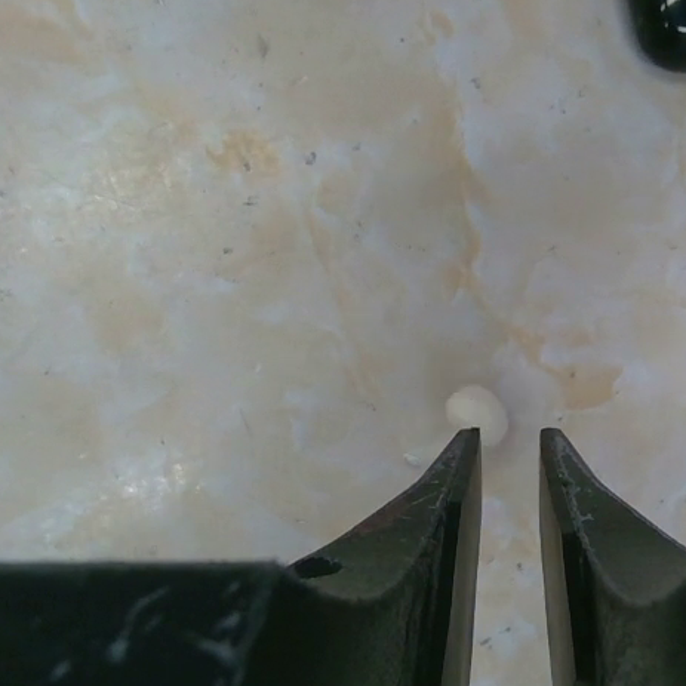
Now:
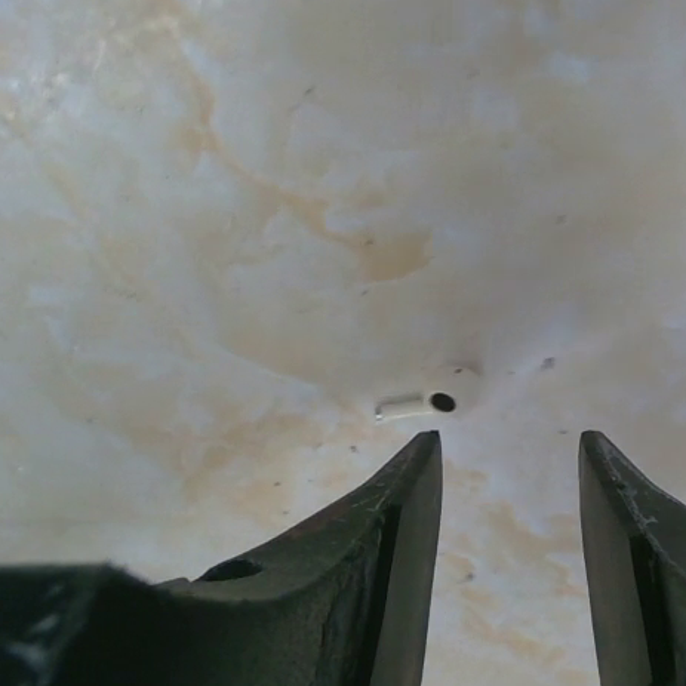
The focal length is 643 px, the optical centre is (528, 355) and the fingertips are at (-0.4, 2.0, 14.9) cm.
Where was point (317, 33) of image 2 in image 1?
[568, 205]
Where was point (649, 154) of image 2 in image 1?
out of view
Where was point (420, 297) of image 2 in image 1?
[602, 425]
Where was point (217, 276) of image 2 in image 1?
[444, 392]
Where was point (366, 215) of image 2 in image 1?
[574, 351]
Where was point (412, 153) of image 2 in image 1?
[617, 304]
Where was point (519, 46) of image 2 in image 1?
out of view
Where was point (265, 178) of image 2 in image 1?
[503, 313]
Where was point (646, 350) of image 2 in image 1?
out of view
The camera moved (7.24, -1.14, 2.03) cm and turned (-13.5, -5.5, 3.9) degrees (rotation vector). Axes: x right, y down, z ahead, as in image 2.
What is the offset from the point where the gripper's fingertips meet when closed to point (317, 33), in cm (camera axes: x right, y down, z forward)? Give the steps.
Same point in image 1: (568, 205)
Lens distortion: small
Corrected for the turn = (568, 205) rotated by (13.5, 5.5, -3.9) degrees = (620, 25)
Parallax in x = 620 − 317 = 303 px
Pixels from centre = 620 − 528 = 92 px
Depth = (focal length × move right − pixels from centre × move ahead) / parallax = (643 × 7.24 − 92 × 2.03) / 303 = (4655.32 − 186.76) / 303 = 4468.56 / 303 = 14.7 cm
Right of the camera = (x − centre x) × depth / focal length = (317 − 528) × 14.7 / 643 = -4.8 cm
Down from the camera = (y − centre y) × depth / focal length = (33 − 355) × 14.7 / 643 = -7.4 cm
Offset = (right, down, depth) − fingertips = (-4.8, -7.4, 14.7) − (-0.4, 2.0, 14.9) = (-4.4, -9.4, -0.2) cm
Would closing now pinch that exact spot? no
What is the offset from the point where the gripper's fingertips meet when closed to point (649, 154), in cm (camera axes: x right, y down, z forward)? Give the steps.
Same point in image 1: out of view, so can't triangulate
Estimated depth ≈ 17.7 cm
Right of the camera = (x − centre x) × depth / focal length = (649 − 528) × 17.7 / 643 = 3.3 cm
Down from the camera = (y − centre y) × depth / focal length = (154 − 355) × 17.7 / 643 = -5.5 cm
Offset = (right, down, depth) − fingertips = (3.3, -5.5, 17.7) − (-0.4, 2.0, 14.9) = (3.7, -7.5, 2.8) cm
Would closing now pinch that exact spot? no
